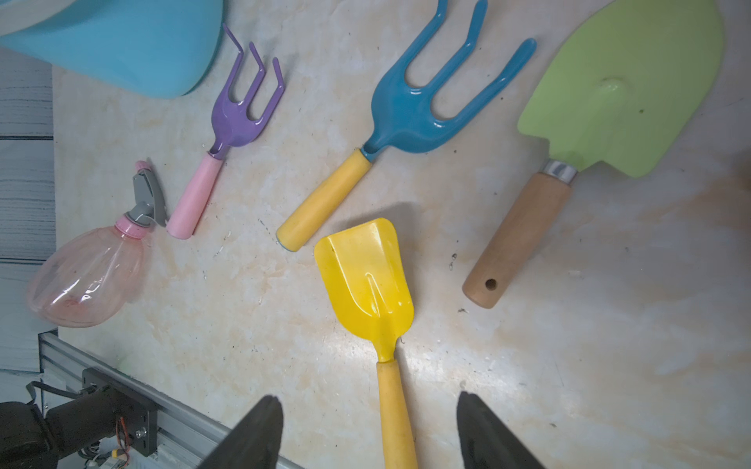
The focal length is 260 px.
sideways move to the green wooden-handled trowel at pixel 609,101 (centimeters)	12.6 right
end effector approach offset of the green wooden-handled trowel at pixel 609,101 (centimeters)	9.6
